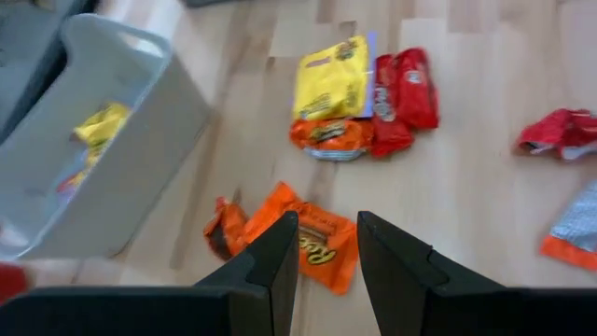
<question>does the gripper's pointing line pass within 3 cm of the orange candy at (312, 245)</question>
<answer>No.</answer>
